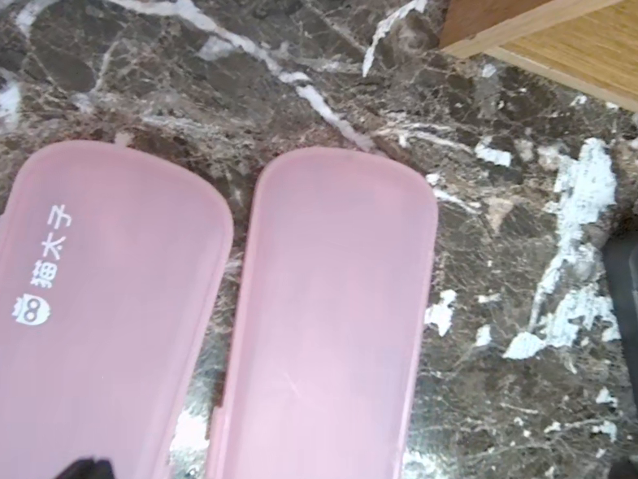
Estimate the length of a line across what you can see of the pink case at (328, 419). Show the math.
Actual span ≈ 7.3 cm
Opposite edges: (222, 403), (405, 431)
Span in the image = √((405 - 222)² + (431 - 403)²) = 185 px
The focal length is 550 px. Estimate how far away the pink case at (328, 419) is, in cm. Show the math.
Distance = focal length × actual span / span in the image = 550 × 7.3 / 185 = 21.7 cm
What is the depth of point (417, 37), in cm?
23.2
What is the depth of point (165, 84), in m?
0.207
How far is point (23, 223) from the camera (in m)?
0.179
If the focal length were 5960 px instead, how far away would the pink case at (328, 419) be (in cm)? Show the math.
Distance = focal length × actual span / span in the image = 5960 × 7.3 / 185 = 235.2 cm
